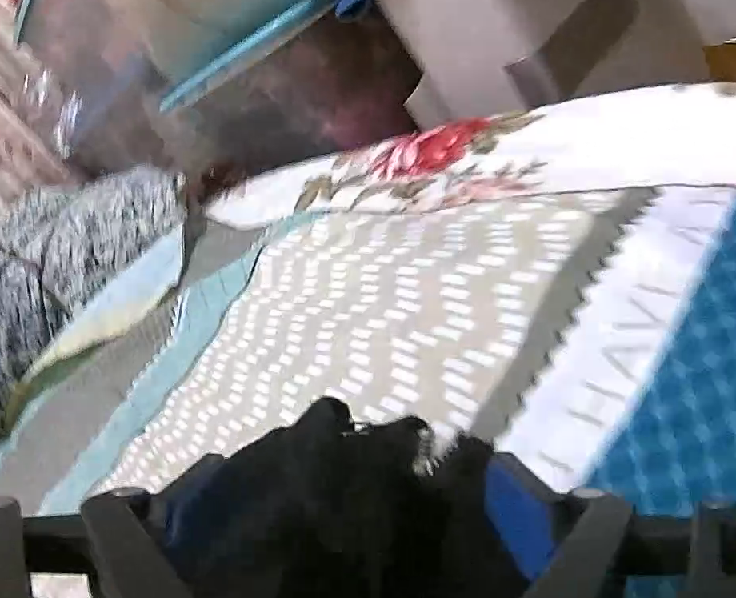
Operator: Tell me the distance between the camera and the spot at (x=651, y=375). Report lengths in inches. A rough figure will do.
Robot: 7 in or so.
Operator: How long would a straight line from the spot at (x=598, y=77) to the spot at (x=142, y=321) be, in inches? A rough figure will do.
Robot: Roughly 19 in.
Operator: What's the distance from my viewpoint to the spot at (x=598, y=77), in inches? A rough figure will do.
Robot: About 20 in.
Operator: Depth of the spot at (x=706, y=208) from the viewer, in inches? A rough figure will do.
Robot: Somewhere near 9 in.
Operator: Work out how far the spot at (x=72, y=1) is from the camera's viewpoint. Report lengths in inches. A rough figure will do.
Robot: Approximately 31 in.
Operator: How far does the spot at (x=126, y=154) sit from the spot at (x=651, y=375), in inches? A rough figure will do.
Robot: I get 39 in.
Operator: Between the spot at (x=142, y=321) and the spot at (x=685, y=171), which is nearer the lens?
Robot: I'd say the spot at (x=685, y=171).
